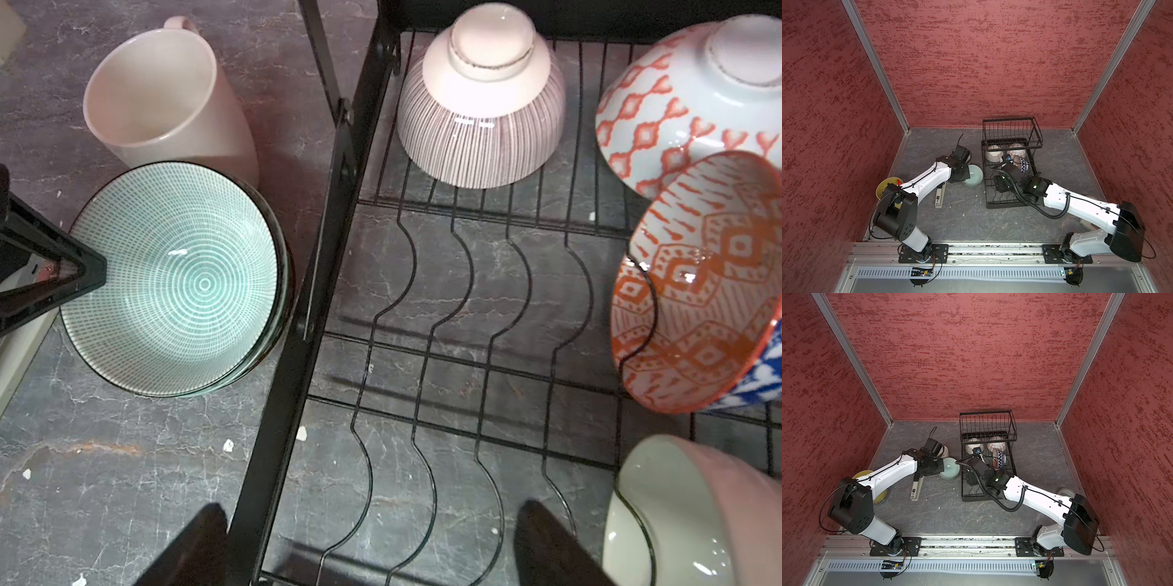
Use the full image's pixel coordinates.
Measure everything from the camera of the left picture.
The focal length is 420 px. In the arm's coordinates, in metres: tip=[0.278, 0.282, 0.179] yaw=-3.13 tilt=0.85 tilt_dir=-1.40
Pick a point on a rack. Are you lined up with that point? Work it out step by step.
Rack: pixel (286, 381)
Where the gripper would land, going straight down: (410, 488)
Gap right in the image ≈ -0.059 m
Gap up in the image ≈ 0.052 m
Image right, in the arm's axes = (cos(yaw), sin(yaw)) = (cos(-3.13), sin(-3.13)) = (-1.000, -0.012)
Image up, in the arm's axes = (-sin(yaw), cos(yaw)) = (0.012, -1.000)
Move = gap right × image right + gap up × image up = -0.059 × (-1.000, -0.012) + 0.052 × (0.012, -1.000) = (0.060, -0.051) m
New position = tip + move = (0.278, 0.282) + (0.060, -0.051) = (0.338, 0.231) m
Length of the move = √(0.060² + (-0.051)²) = 0.079 m
Lined up (within 0.02 m)? 0.079 ≥ 0.02, so no
